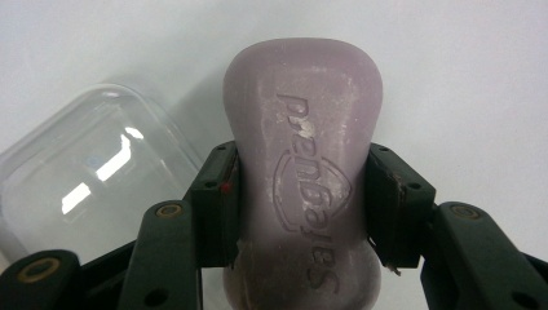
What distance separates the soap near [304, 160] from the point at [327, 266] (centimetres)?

3.0 cm

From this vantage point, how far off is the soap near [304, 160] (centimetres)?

8.0 cm

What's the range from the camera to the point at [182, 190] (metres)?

0.143 m

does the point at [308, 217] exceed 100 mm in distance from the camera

no

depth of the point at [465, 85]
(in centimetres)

14.8 cm

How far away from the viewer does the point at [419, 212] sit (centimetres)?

7.2 cm

